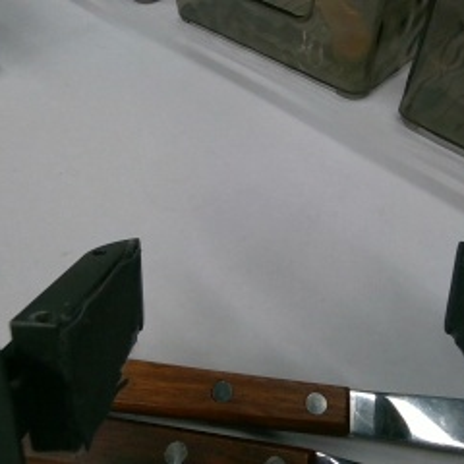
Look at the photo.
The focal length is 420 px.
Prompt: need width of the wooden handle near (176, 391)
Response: 0.013 metres

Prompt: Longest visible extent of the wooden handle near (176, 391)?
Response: 0.064 metres

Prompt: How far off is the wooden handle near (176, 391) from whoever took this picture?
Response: 0.120 metres

